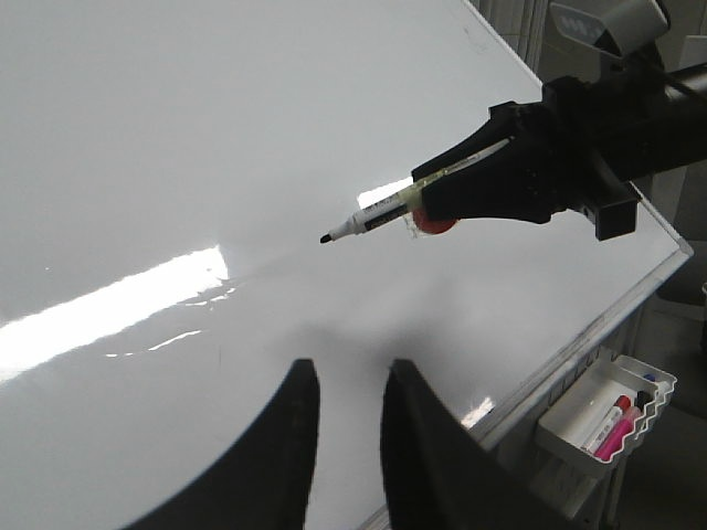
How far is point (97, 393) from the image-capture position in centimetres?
28.5

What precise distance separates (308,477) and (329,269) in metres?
0.33

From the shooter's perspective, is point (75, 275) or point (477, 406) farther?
point (477, 406)

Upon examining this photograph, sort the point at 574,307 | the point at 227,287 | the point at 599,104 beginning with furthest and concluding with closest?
the point at 574,307, the point at 227,287, the point at 599,104

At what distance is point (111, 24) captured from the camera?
0.42 meters

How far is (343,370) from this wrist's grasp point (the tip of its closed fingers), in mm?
262

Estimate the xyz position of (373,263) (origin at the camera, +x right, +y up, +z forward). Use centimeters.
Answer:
(1.6, -1.6, 44.2)

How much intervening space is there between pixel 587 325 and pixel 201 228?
0.41 metres

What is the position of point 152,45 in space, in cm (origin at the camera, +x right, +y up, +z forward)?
(-15.7, 15.4, 42.9)

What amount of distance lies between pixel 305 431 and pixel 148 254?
28.4 centimetres

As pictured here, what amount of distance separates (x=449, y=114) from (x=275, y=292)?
350 mm

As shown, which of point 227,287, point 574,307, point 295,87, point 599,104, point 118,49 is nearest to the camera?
point 599,104

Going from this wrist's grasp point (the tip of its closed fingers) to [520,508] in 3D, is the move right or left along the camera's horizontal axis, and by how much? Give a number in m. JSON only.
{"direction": "right", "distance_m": 0.020}

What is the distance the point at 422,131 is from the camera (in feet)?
1.90

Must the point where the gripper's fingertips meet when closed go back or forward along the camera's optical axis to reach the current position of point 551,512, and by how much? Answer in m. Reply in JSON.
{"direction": "back", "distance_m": 0.051}

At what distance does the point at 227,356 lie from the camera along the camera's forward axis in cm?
33.3

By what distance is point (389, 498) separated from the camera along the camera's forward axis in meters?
0.10

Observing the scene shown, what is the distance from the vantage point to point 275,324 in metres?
0.36

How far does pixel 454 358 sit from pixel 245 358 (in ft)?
0.58

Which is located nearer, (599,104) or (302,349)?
(599,104)

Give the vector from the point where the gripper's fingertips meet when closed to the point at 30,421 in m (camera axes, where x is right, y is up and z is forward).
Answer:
(-0.155, -0.052, 0.147)

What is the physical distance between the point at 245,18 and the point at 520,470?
23.91 inches

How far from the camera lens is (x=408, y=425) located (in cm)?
8.6

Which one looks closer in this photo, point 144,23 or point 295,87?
point 144,23

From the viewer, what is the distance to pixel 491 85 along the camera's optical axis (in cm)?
72.5

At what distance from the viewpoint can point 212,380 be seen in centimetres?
32.0

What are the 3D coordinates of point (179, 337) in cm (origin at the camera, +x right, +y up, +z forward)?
(-10.3, -5.6, 32.4)
